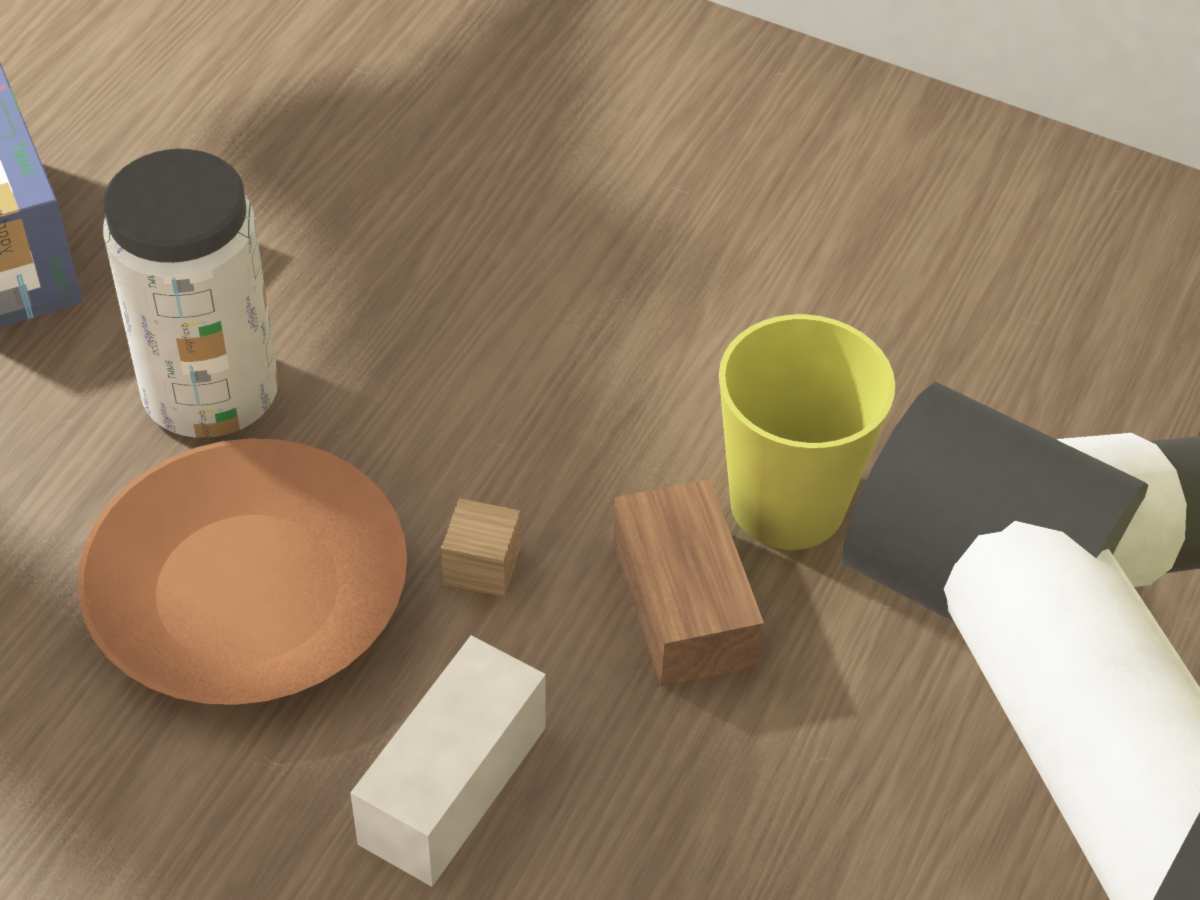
Where along the depth axis is the block at x=687, y=582, counting from the camera? The depth is 1.00m.
What distance separates the plate at x=242, y=571 from the camera? 1.04m or so.
Tell me if the jar at x=191, y=291 is nearer to the camera than 0.5m. Write 1 for yes and 0 for no. 0
How far do you reckon the jar at x=191, y=291 is from the plate at x=242, y=571? The distance is about 0.14m.
What is the distance between the camera and the cup at x=806, y=404? About 1.06m.
What's the as-the-crow-flies distance from the cup at x=806, y=404 to the block at x=687, y=582? Around 0.13m.
